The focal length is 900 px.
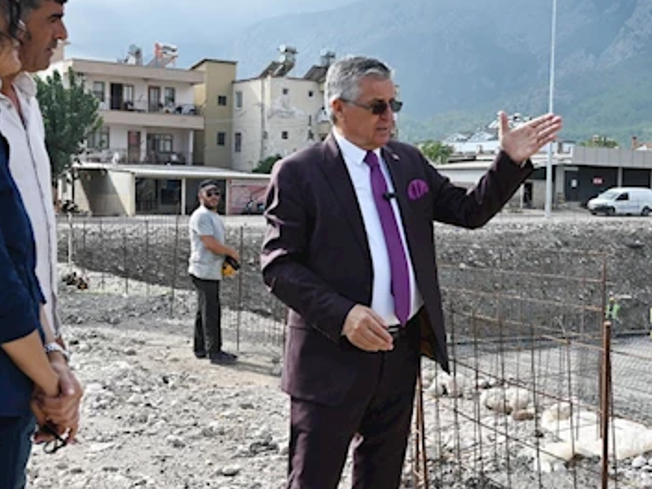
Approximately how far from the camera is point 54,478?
181 inches

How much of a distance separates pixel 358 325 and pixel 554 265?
2273 cm

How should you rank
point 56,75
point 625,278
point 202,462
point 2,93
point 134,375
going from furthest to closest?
point 56,75, point 625,278, point 134,375, point 202,462, point 2,93

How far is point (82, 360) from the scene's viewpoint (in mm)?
7621

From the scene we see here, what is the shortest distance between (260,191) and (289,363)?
110 ft

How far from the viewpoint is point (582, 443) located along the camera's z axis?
6.89 meters

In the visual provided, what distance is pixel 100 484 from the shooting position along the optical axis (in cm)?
453

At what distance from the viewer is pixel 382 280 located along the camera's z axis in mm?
2564

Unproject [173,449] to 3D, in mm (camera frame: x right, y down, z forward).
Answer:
(-867, 1172, 5259)

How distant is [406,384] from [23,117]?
1.27m

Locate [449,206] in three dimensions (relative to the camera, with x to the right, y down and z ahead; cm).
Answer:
(39, -12, 285)

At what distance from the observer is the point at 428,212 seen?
8.98ft

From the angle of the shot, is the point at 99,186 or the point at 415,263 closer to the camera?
the point at 415,263

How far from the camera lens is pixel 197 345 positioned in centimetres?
841

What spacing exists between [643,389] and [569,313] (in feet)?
21.7

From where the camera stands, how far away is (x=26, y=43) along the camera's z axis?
2.40 m

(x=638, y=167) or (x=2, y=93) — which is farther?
(x=638, y=167)

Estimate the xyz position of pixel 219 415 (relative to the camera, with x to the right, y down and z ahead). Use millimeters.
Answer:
(-698, 1137, 6069)

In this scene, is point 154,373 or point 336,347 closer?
point 336,347

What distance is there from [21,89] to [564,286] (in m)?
21.6

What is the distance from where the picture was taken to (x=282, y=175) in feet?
8.53

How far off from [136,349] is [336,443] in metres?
6.32

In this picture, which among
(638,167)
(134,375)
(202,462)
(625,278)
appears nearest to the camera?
(202,462)
